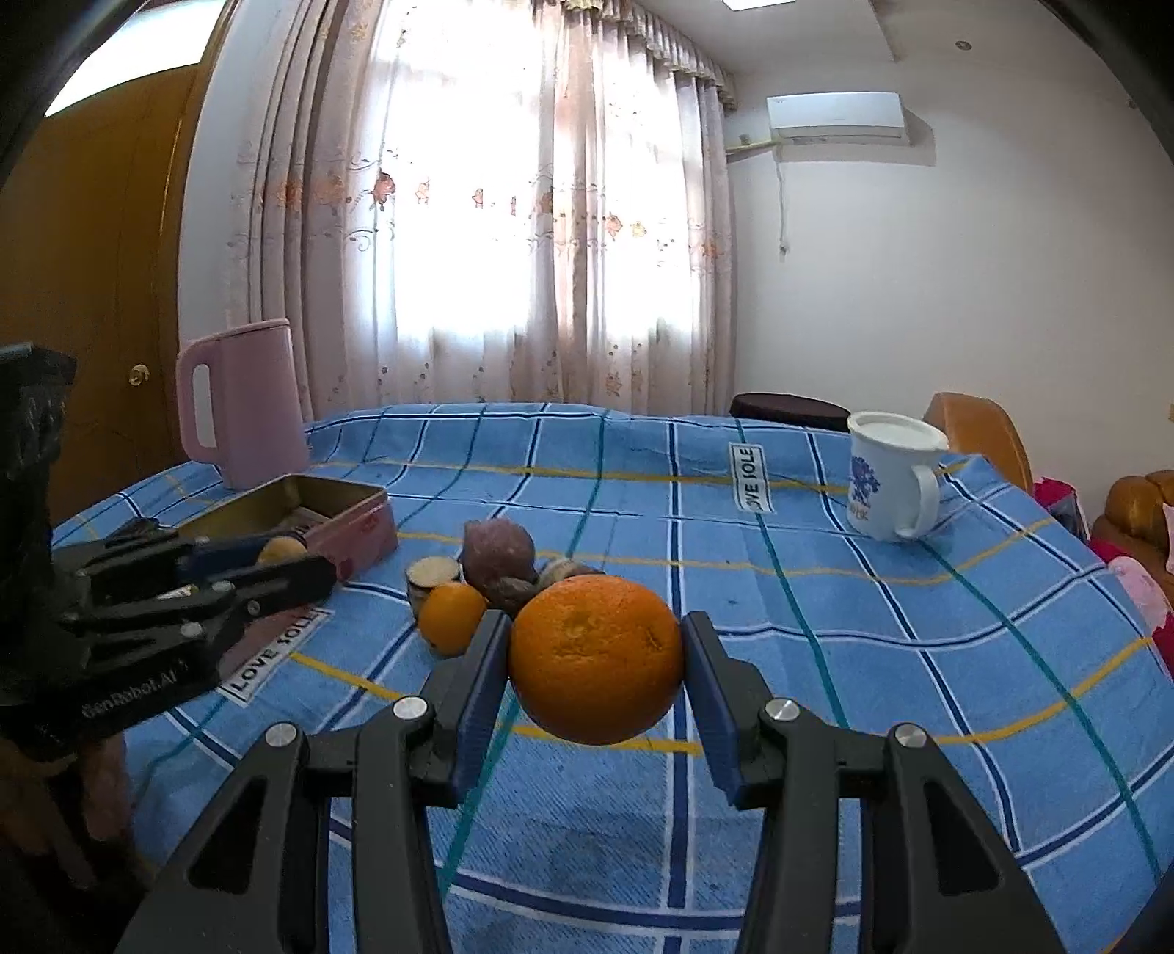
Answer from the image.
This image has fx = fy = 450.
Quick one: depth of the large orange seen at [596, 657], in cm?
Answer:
9.7 centimetres
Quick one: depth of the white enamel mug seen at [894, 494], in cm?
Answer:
31.6 centimetres
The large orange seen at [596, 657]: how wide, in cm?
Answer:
4.2 centimetres
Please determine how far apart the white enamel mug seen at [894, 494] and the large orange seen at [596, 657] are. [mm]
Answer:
336 millimetres
